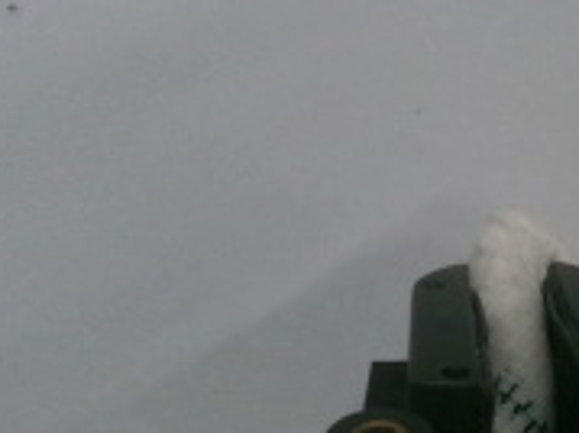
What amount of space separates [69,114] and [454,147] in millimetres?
71

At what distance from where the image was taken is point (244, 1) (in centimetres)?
15.4

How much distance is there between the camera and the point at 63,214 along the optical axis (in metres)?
0.128

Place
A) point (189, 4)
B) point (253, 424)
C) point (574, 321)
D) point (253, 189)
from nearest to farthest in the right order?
point (574, 321) < point (253, 424) < point (253, 189) < point (189, 4)

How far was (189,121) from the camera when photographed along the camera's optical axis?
138 millimetres

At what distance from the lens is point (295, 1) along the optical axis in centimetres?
15.4

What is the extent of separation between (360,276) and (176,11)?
6.8 cm

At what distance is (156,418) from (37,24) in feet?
0.269

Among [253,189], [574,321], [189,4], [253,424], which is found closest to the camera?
[574,321]

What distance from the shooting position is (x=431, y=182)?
13.1 centimetres

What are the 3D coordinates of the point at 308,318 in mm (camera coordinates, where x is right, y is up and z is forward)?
(3, -17, 118)

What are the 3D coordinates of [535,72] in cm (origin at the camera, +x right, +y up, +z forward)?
(5.2, 3.1, 14.5)

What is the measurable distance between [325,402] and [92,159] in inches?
2.36

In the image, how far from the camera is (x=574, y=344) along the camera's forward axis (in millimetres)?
75

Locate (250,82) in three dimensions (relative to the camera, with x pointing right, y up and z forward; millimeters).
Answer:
(-7, 26, 143)

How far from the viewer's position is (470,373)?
70mm

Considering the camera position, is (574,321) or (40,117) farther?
(40,117)

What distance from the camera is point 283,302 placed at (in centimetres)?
12.0

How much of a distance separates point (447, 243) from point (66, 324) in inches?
2.53

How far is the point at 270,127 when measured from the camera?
138 millimetres

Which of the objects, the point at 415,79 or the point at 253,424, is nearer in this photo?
the point at 253,424

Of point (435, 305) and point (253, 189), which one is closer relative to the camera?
point (435, 305)

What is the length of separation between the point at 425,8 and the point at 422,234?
0.056 m
